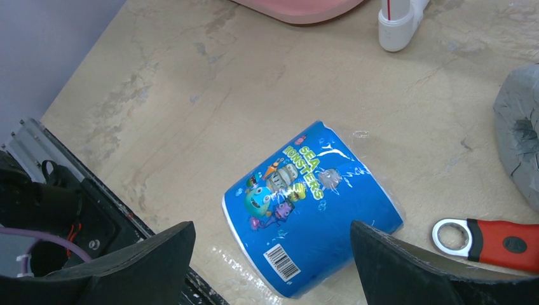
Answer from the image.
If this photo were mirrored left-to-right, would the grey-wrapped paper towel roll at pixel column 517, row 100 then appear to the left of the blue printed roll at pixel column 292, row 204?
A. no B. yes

B

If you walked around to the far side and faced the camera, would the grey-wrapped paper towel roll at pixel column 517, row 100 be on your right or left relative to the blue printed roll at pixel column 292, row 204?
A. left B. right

A

